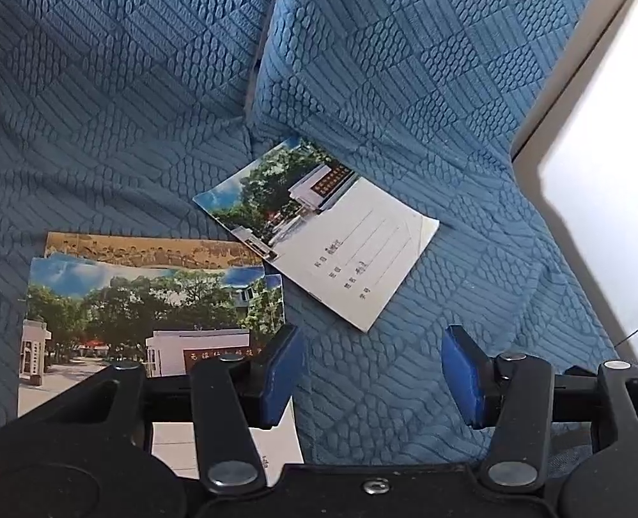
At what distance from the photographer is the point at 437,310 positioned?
0.46 metres

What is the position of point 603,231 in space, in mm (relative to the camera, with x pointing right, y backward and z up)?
(405, -592, 34)

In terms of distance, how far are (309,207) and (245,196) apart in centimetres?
6.7

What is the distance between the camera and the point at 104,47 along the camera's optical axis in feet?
1.47

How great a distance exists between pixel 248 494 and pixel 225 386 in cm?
3.2

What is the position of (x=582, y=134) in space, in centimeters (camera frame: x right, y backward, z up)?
(39.9, -62.3, 18.7)

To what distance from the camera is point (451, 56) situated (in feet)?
1.70

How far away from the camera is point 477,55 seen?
523 millimetres

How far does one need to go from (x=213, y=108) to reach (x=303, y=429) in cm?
36.6

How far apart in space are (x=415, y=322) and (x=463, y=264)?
0.11m

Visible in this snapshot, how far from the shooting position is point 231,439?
0.236 ft

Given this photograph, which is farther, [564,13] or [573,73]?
[573,73]

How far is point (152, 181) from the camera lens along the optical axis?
450 millimetres

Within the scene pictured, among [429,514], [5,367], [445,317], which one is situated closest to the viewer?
[429,514]

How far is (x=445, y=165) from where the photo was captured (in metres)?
0.58

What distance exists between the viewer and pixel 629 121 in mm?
536

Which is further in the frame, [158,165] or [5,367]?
[158,165]

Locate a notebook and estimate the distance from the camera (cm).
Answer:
[326,233], 47.8 cm
